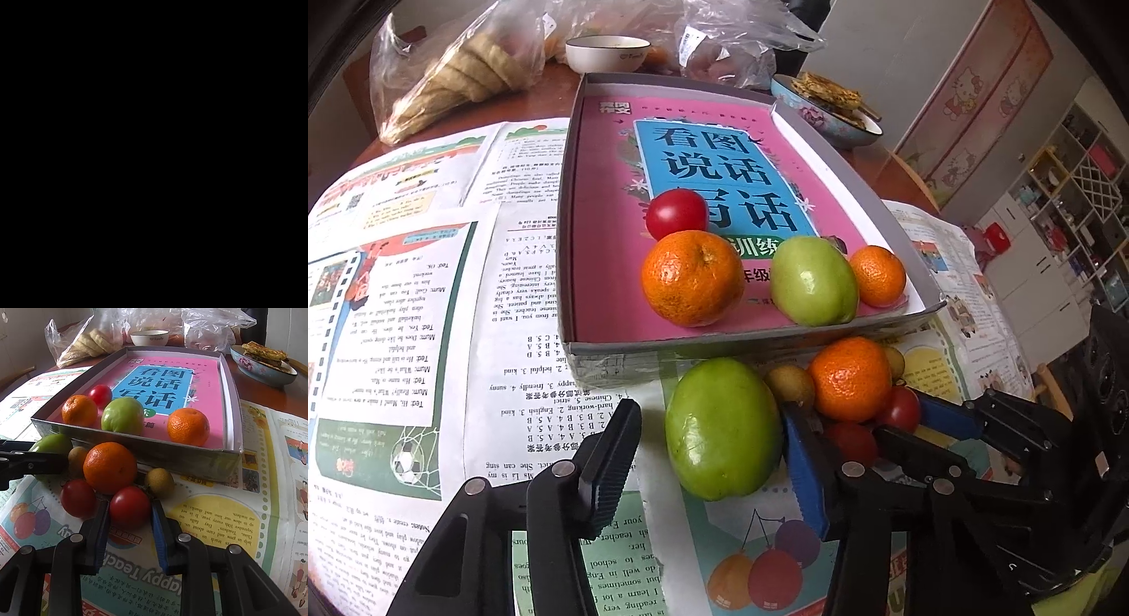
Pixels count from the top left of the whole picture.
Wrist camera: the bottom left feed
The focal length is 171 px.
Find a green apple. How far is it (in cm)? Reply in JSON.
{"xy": [122, 415], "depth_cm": 14.1}
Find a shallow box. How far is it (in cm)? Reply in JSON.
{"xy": [230, 400], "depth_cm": 17.4}
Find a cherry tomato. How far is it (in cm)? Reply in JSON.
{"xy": [100, 396], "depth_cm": 20.1}
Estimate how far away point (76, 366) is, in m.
0.423
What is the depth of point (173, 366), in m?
0.298
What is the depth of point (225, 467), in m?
0.117
